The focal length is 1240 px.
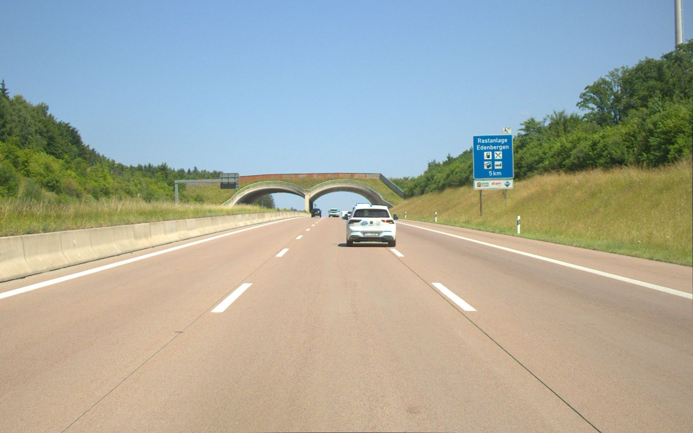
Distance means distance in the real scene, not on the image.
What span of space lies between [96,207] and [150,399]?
2371 cm

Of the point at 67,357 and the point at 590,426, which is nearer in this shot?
the point at 590,426

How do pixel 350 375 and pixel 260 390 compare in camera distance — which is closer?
pixel 260 390

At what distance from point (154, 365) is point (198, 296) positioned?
8305mm

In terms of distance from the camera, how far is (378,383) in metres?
10.3

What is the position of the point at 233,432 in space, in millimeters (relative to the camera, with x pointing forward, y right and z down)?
(8191, -732, 1450)

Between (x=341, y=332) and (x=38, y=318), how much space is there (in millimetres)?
4195

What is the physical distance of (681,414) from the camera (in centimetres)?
894

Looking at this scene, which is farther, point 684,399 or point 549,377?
point 549,377

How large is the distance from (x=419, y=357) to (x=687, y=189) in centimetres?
4520

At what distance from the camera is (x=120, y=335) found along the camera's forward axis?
45.4 ft

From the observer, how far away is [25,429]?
8140 millimetres

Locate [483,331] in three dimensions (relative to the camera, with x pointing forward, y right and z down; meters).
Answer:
(14.54, 1.64, 1.39)

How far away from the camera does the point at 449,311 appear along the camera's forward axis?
1701cm

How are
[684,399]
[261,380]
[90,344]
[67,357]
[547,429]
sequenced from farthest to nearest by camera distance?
[90,344]
[67,357]
[261,380]
[684,399]
[547,429]

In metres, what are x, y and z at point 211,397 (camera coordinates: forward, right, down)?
(9.55, -1.02, 1.42)

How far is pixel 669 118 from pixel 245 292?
62.2 meters

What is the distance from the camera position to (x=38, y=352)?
40.1 ft

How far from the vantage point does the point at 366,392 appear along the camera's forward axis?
991 cm

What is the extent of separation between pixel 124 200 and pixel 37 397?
28.8 metres

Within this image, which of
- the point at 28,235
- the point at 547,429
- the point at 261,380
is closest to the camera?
the point at 547,429

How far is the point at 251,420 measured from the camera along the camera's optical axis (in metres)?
8.57

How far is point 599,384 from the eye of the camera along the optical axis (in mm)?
10394
